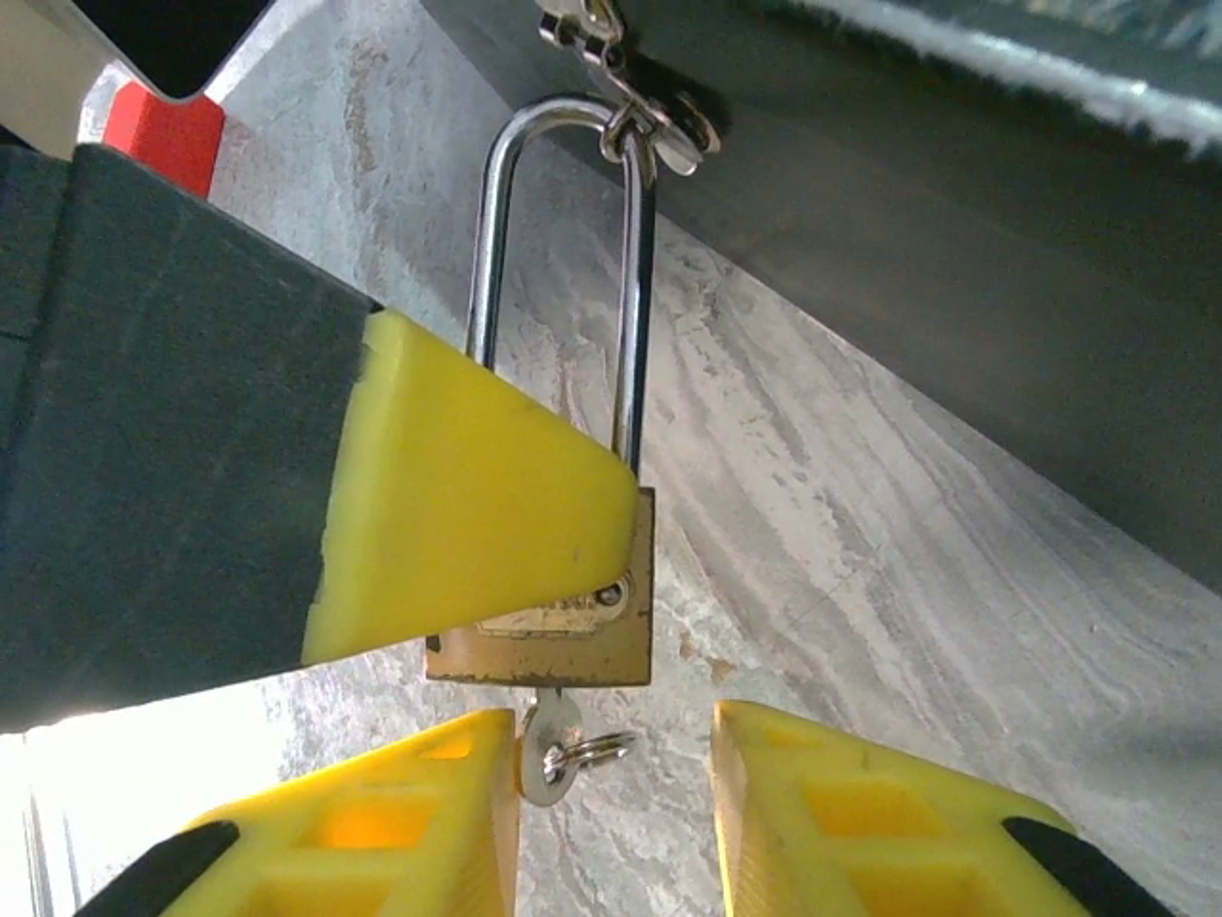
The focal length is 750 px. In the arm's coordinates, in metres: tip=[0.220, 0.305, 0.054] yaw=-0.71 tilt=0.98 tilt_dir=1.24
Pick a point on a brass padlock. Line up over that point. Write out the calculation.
Brass padlock: pixel (547, 621)
Where the gripper would land: (733, 756)
Offset right in the image ~ -0.006 m
Offset up in the image ~ 0.013 m
Image right, in the arm's axes = (cos(yaw), sin(yaw)) = (cos(-0.71), sin(-0.71)) = (0.758, -0.652)
Image up, in the arm's axes = (-sin(yaw), cos(yaw)) = (0.652, 0.758)
Move = offset right * image right + offset up * image up = -0.006 * (0.758, -0.652) + 0.013 * (0.652, 0.758) = (0.004, 0.014) m
Goal = tip + move = (0.220, 0.305) + (0.004, 0.014) = (0.224, 0.319) m
Length of the move = sqrt(0.004**2 + 0.014**2) = 0.015 m
Lined up already (within 0.02 m)? 0.015 < 0.02, so yes
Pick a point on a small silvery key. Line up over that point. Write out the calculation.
Small silvery key: pixel (554, 736)
Where the gripper would land: (733, 756)
Offset right in the image ~ -0.010 m
Offset up in the image ~ 0.001 m
Image right, in the arm's axes = (cos(yaw), sin(yaw)) = (cos(-0.71), sin(-0.71)) = (0.758, -0.652)
Image up, in the arm's axes = (-sin(yaw), cos(yaw)) = (0.652, 0.758)
Move = offset right * image right + offset up * image up = -0.010 * (0.758, -0.652) + 0.001 * (0.652, 0.758) = (-0.007, 0.007) m
Goal = tip + move = (0.220, 0.305) + (-0.007, 0.007) = (0.213, 0.312) m
Length of the move = sqrt((-0.007)**2 + 0.007**2) = 0.010 m
Lined up already (within 0.02 m)? 0.010 < 0.02, so yes
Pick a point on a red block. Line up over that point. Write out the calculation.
Red block: pixel (163, 134)
Where the gripper would land: (733, 756)
Offset right in the image ~ -0.200 m
Offset up in the image ~ 0.228 m
Image right, in the arm's axes = (cos(yaw), sin(yaw)) = (cos(-0.71), sin(-0.71)) = (0.758, -0.652)
Image up, in the arm's axes = (-sin(yaw), cos(yaw)) = (0.652, 0.758)
Move = offset right * image right + offset up * image up = -0.200 * (0.758, -0.652) + 0.228 * (0.652, 0.758) = (-0.003, 0.303) m
Goal = tip + move = (0.220, 0.305) + (-0.003, 0.303) = (0.217, 0.608) m
Length of the move = sqrt((-0.003)**2 + 0.303**2) = 0.303 m
Lined up already (within 0.02 m)? 0.303 >= 0.02, so no
